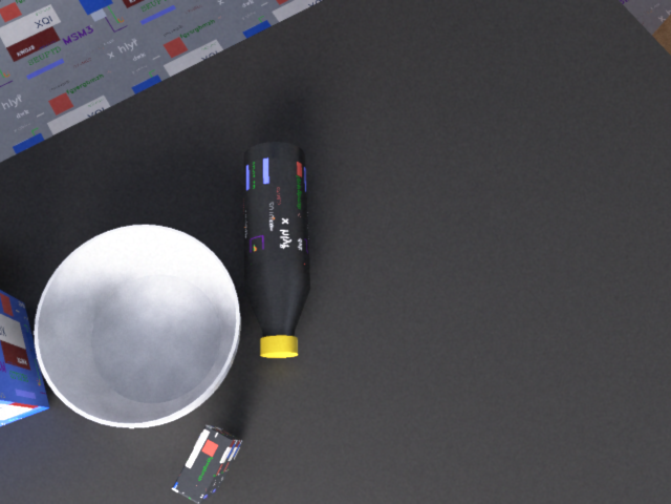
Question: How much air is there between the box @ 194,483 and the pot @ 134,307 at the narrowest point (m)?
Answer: Approx. 0.02 meters

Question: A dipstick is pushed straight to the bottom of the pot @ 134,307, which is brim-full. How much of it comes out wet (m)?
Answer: Approx. 0.07 meters

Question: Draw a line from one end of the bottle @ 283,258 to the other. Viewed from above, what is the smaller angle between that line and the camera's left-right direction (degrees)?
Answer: Approx. 87 degrees

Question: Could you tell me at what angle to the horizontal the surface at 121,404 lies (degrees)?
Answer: Approx. 60 degrees

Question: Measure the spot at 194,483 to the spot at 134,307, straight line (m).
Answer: Approx. 0.18 meters

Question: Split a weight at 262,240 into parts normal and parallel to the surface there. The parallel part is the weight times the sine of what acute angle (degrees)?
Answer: Approx. 24 degrees

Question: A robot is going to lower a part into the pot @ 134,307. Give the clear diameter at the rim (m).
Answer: Approx. 0.15 meters

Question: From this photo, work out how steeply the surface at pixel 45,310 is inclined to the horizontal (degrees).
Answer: Approx. 87 degrees

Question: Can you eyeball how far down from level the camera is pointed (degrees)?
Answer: Approx. 71 degrees

